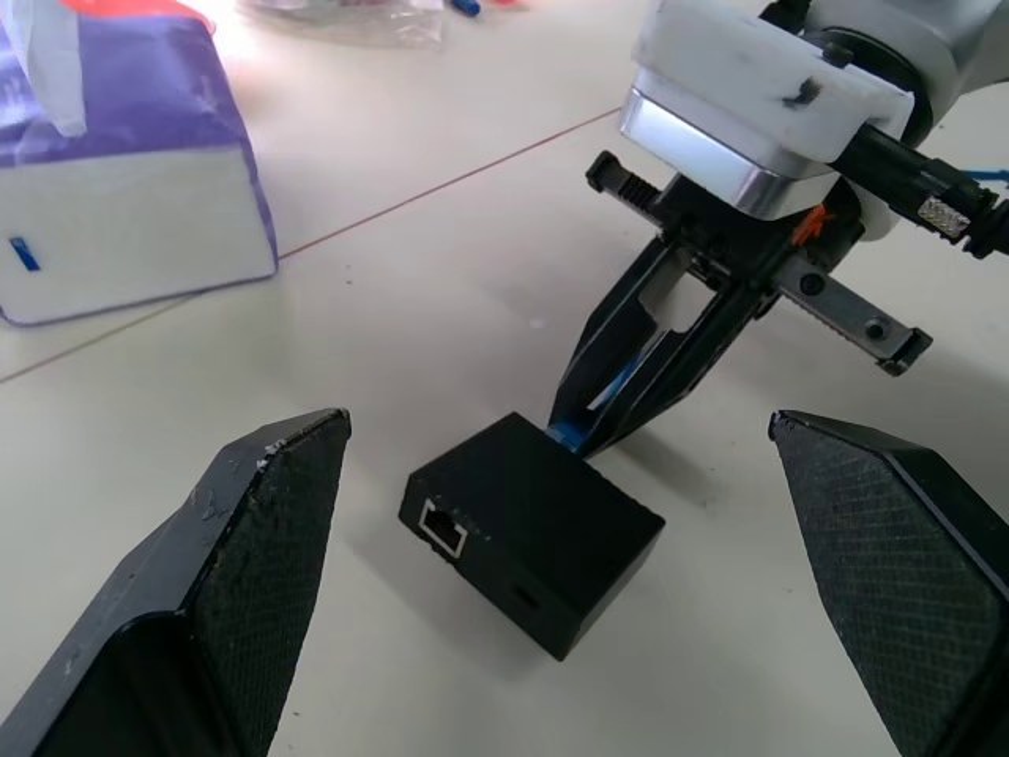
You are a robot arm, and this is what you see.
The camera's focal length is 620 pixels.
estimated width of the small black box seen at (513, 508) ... 57 mm
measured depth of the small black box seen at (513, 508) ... 162 mm
